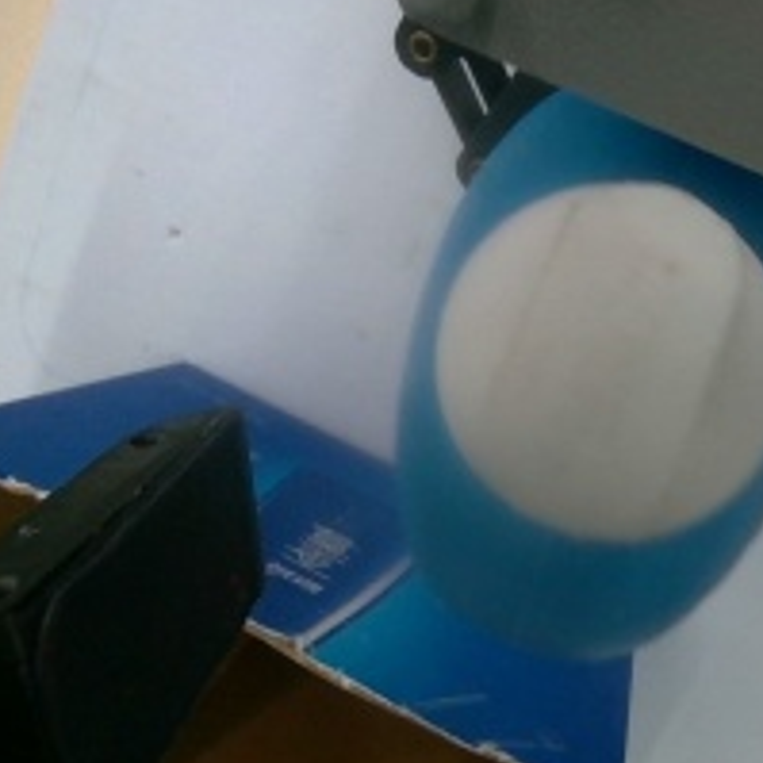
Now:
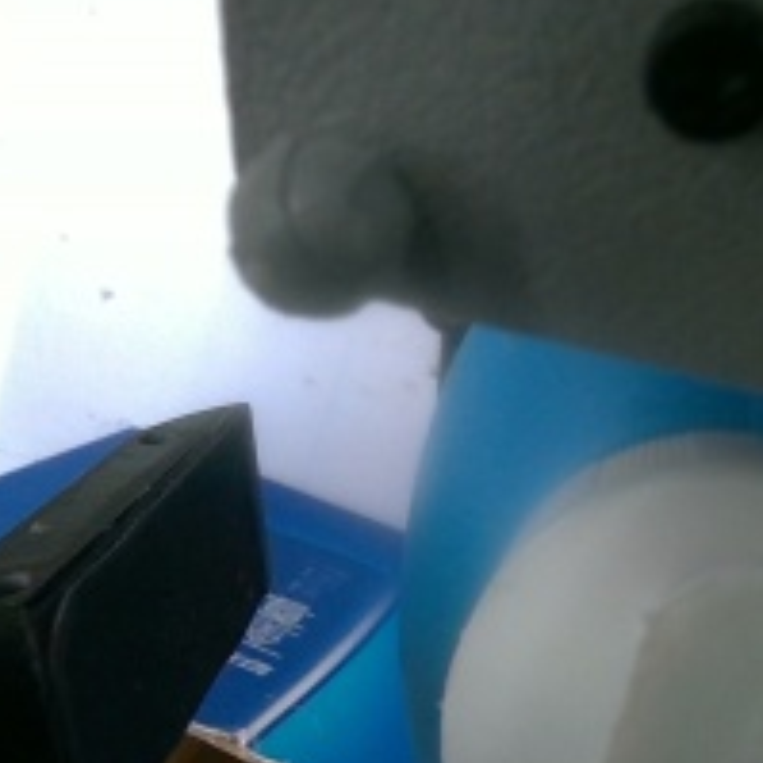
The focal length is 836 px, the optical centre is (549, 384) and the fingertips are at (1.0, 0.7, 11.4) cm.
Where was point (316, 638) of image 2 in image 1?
[361, 569]
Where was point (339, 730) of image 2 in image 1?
[386, 648]
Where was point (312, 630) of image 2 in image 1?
[357, 562]
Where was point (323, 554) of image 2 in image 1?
[363, 497]
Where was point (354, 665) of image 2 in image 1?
[395, 596]
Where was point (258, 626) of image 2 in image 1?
[308, 551]
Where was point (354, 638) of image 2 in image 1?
[393, 574]
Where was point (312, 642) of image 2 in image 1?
[358, 571]
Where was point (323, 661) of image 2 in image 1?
[368, 589]
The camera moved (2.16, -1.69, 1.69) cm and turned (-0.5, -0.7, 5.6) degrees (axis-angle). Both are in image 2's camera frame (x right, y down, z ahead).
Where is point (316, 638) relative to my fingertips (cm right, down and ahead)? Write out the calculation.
In image 1: (361, 569)
Lens distortion: small
With the camera's turn undone = (361, 569) rotated by (0.5, 0.7, -5.6) degrees = (391, 578)
Parallax in x = 391 - 316 = 75 px
Pixels from centre = 391 - 549 = -158 px
Depth = (focal length · move right - pixels from centre · move ahead) / parallax = (836 · 2.16 - (-158) · 1.69) / 75 = (1805.76 - (-267.02)) / 75 = 2072.78 / 75 = 27.6 cm
Right of the camera = (x - centre x) · depth / focal length = (316 - 549) · 27.6 / 836 = -7.7 cm
Down from the camera = (y - centre y) · depth / focal length = (638 - 384) · 27.6 / 836 = 8.4 cm
Offset = (right, down, depth) - fingertips = (-7.7, 8.4, 27.6) - (1.0, 0.7, 11.4) = (-8.7, 7.7, 16.2) cm
Between the fingers? no
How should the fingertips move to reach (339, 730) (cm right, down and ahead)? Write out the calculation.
In image 1: (386, 648)
Lens distortion: small
With the camera's turn undone = (386, 648) rotated by (0.5, 0.7, -5.6) degrees = (423, 654)
Parallax in x = 423 - 339 = 84 px
Pixels from centre = 423 - 549 = -126 px
Depth = (focal length · move right - pixels from centre · move ahead) / parallax = (836 · 2.16 - (-126) · 1.69) / 84 = (1805.76 - (-212.94)) / 84 = 2018.7 / 84 = 24.0 cm
Right of the camera = (x - centre x) · depth / focal length = (339 - 549) · 24.0 / 836 = -6.0 cm
Down from the camera = (y - centre y) · depth / focal length = (730 - 384) · 24.0 / 836 = 9.9 cm
Offset = (right, down, depth) - fingertips = (-6.0, 9.9, 24.0) - (1.0, 0.7, 11.4) = (-7.0, 9.2, 12.6) cm
Between the fingers? no
